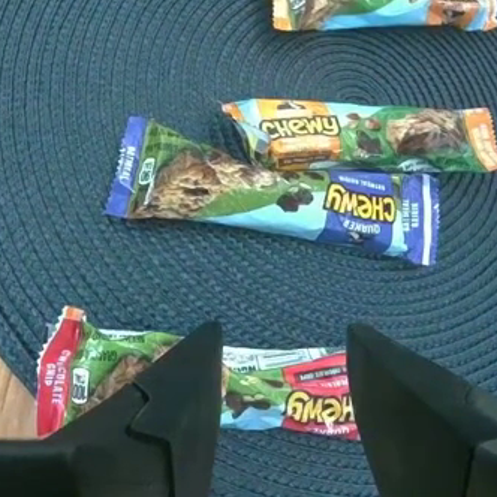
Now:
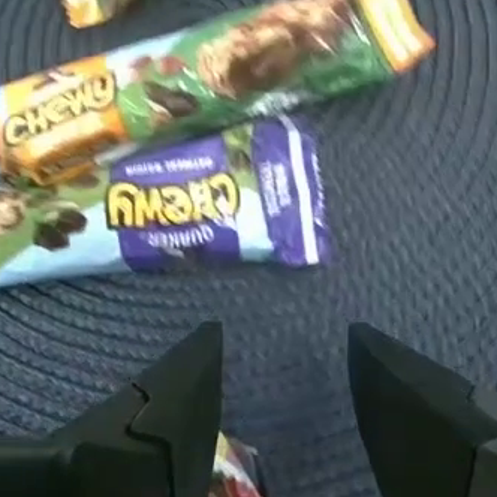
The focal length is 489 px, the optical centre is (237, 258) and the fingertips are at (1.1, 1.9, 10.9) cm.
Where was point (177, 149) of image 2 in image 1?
[365, 174]
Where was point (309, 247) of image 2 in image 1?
[425, 255]
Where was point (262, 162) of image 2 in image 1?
[405, 198]
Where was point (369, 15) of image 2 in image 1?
[475, 135]
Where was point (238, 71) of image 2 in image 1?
[406, 141]
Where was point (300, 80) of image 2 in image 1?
[433, 157]
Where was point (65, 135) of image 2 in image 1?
[305, 143]
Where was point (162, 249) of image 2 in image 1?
[348, 230]
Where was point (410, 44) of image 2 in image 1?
[496, 159]
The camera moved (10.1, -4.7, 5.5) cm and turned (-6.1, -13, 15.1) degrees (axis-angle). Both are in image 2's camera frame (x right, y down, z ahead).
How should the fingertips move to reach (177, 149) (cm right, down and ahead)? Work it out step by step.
Same point in image 1: (365, 174)
Lens distortion: small
With the camera's turn undone = (365, 174) rotated by (6.1, 13, -15.1) degrees = (460, 60)
Parallax in x = 460 - 177 = 283 px
Pixels from centre = 460 - 237 = 223 px
Depth = (focal length · move right - pixels from centre · move ahead) / parallax = (489 · 10.1 - 223 · 5.5) / 283 = (4938.9 - 1226.5) / 283 = 3712.4 / 283 = 13.1 cm
Right of the camera = (x - centre x) · depth / focal length = (177 - 237) · 13.1 / 489 = -1.6 cm
Down from the camera = (y - centre y) · depth / focal length = (149 - 258) · 13.1 / 489 = -2.9 cm
From the fingertips = (right, down, depth) - fingertips = (-1.6, -2.9, 13.1) - (1.1, 1.9, 10.9) = (-2.7, -4.8, 2.2) cm
Is that point where the fingertips would close? no
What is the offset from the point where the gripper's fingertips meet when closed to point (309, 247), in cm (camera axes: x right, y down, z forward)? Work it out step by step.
Same point in image 1: (425, 255)
Lens distortion: small
With the camera's turn undone = (425, 255) rotated by (6.1, 13, -15.1) degrees = (553, 128)
Parallax in x = 553 - 309 = 244 px
Pixels from centre = 553 - 237 = 316 px
Depth = (focal length · move right - pixels from centre · move ahead) / parallax = (489 · 10.1 - 316 · 5.5) / 244 = (4938.9 - 1738) / 244 = 3200.9 / 244 = 13.1 cm
Right of the camera = (x - centre x) · depth / focal length = (309 - 237) · 13.1 / 489 = 1.9 cm
Down from the camera = (y - centre y) · depth / focal length = (247 - 258) · 13.1 / 489 = -0.3 cm
From the fingertips = (right, down, depth) - fingertips = (1.9, -0.3, 13.1) - (1.1, 1.9, 10.9) = (0.8, -2.2, 2.2) cm
Is that point where the fingertips would close? no
